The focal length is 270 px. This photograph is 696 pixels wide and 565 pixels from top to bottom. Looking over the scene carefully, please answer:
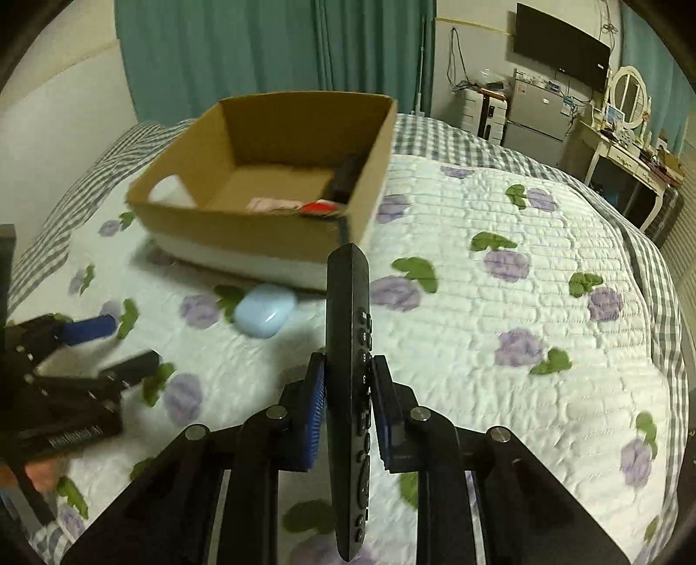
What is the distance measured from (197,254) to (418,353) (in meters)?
0.20

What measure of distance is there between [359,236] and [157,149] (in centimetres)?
54.6

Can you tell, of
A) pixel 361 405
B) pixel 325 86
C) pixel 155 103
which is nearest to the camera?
pixel 361 405

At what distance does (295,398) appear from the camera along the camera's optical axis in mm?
88

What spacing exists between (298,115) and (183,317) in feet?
0.83

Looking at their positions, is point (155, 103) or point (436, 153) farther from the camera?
point (155, 103)

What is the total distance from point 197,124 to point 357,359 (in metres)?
0.31

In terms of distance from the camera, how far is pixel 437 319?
0.666ft

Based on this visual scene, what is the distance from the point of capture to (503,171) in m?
0.31

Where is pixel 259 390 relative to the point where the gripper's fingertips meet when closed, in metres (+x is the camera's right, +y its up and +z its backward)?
(-0.064, -0.034, -0.047)

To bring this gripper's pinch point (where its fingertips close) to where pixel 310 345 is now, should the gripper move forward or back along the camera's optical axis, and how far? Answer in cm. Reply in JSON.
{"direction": "forward", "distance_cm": 7.0}

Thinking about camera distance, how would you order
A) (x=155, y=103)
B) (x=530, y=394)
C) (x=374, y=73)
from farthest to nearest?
(x=374, y=73)
(x=155, y=103)
(x=530, y=394)

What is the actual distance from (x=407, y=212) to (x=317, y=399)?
0.774 feet

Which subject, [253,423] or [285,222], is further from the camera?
[285,222]

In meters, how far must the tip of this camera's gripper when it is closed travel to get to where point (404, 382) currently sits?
0.07

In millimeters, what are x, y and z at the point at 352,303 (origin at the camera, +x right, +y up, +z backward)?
(2, -5, -109)

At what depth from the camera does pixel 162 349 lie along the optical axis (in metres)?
0.20

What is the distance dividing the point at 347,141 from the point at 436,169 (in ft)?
0.38

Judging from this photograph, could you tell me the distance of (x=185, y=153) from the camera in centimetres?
23.1

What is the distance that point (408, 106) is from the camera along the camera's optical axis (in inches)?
66.54

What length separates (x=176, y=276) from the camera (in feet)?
0.81

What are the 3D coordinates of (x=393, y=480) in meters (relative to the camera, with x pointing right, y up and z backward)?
(0.028, -0.116, -0.135)

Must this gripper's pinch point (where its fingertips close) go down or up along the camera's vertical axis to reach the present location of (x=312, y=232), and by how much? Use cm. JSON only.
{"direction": "up", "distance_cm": 7.2}

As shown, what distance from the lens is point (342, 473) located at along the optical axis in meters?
0.09

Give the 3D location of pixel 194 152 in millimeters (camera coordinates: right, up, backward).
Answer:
(-179, 163, -244)

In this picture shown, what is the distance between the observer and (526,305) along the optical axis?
0.20m
